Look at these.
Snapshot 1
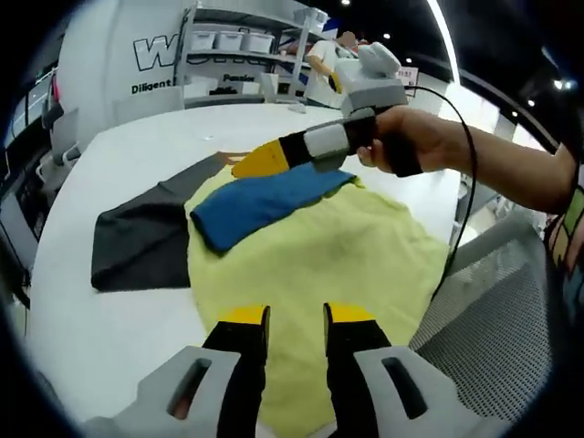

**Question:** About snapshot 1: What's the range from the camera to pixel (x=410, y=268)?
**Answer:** 22.3cm from the camera.

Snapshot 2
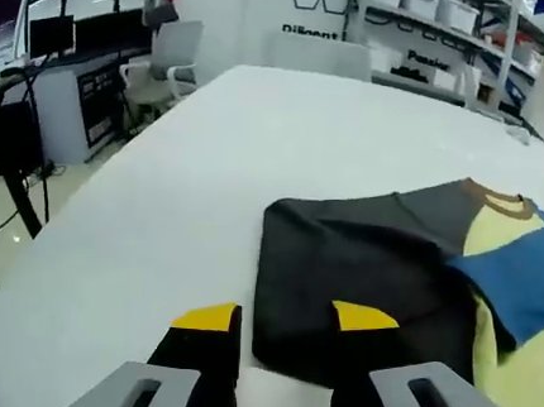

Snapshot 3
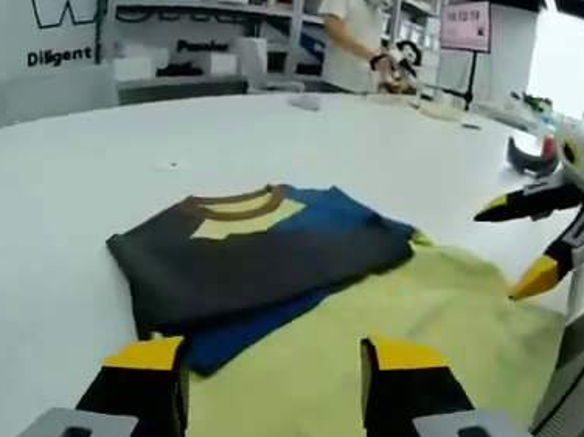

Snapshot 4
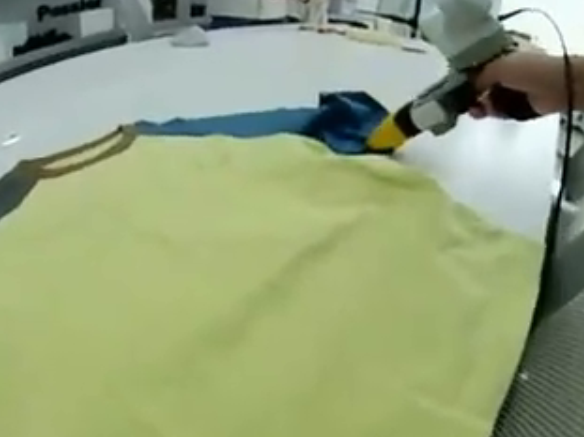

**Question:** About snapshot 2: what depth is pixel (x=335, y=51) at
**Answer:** The depth is 92.9cm.

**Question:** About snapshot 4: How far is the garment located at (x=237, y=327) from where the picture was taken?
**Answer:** It's about 19.3cm away.

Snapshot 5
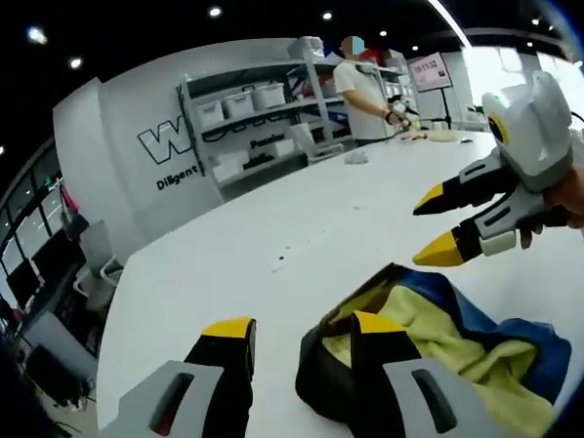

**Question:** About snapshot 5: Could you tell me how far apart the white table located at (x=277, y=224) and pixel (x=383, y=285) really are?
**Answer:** About 34.1cm apart.

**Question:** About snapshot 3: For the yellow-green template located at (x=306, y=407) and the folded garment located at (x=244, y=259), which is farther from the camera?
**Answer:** I think the folded garment.

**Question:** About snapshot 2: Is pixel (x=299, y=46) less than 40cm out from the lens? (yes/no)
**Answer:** no

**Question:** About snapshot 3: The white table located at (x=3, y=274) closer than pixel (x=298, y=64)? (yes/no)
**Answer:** yes

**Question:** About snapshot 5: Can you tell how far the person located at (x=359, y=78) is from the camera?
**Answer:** About 115.9cm from the camera.

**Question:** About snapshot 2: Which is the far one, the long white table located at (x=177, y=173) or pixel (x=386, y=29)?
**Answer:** Pixel (x=386, y=29) is the more distant one.

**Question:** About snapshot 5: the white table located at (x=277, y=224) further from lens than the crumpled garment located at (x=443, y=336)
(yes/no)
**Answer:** yes

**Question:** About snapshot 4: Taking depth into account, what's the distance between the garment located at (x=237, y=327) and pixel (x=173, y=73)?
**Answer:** Roughly 61.0cm in a straight line.

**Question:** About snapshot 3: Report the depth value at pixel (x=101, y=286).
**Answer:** Roughly 26.5cm.

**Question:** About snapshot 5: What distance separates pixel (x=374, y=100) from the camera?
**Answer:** The camera is 122.0cm from pixel (x=374, y=100).

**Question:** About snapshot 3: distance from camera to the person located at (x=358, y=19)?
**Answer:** Around 149.2cm.

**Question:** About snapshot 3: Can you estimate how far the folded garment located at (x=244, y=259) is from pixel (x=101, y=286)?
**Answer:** 14.2cm or so.

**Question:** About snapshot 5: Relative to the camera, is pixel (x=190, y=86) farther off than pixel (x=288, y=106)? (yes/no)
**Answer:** no

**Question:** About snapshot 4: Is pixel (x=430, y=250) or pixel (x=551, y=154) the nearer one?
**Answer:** Closer: pixel (x=430, y=250)

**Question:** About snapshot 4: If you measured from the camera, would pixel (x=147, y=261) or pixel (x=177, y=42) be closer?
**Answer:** Pixel (x=147, y=261), I think.

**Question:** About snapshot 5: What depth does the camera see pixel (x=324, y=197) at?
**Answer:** Somewhere near 61.1cm.

